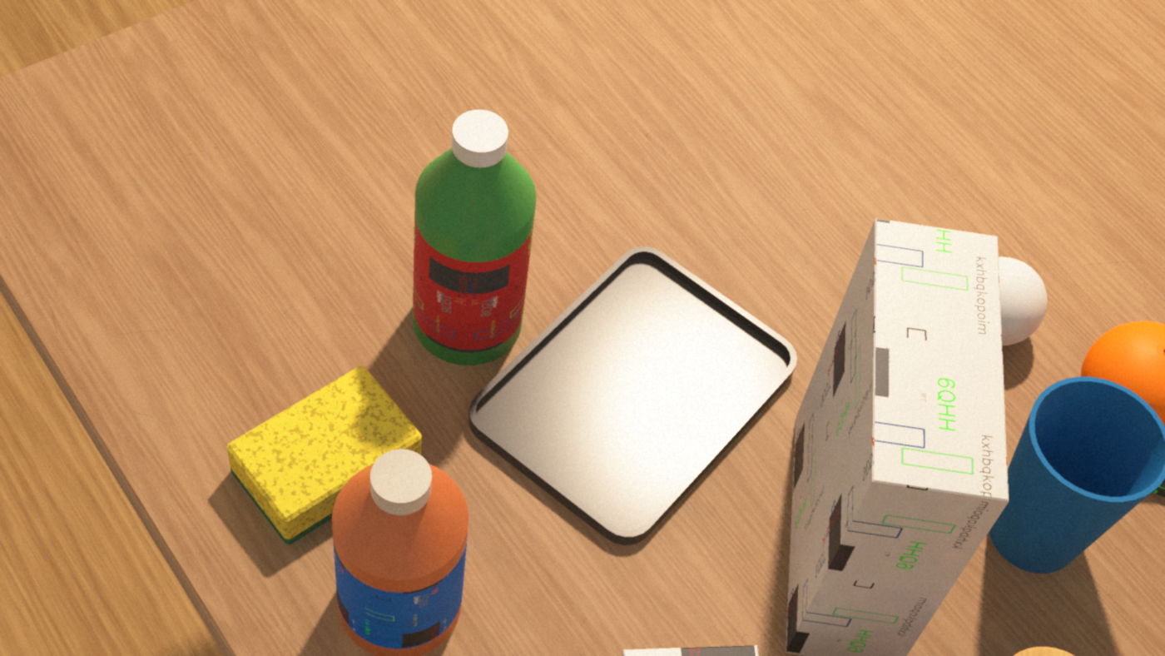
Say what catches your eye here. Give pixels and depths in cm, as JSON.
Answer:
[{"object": "sponge", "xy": [318, 451], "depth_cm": 93.8}, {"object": "cup", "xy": [1088, 454], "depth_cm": 95.9}]

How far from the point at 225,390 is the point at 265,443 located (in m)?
0.07

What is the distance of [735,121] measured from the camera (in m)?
1.15

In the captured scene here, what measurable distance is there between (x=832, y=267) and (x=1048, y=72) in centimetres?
26.1

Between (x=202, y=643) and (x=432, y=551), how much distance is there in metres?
1.07

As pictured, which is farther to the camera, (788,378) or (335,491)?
(788,378)

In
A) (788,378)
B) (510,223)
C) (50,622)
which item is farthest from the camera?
(50,622)

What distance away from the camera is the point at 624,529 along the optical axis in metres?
0.96

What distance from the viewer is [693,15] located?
3.957ft

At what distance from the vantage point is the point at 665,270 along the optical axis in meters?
1.07

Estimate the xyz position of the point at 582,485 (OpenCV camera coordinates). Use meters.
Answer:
(0.000, 0.094, 0.974)

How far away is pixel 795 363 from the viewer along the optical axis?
1028 mm

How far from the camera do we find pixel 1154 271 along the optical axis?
111.2 centimetres

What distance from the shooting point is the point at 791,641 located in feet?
3.00

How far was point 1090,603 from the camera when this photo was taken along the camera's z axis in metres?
0.97

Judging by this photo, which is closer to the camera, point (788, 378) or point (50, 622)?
point (788, 378)

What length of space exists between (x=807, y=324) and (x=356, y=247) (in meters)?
0.30

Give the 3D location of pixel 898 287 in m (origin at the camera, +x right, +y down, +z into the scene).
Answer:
(0.159, -0.020, 0.826)
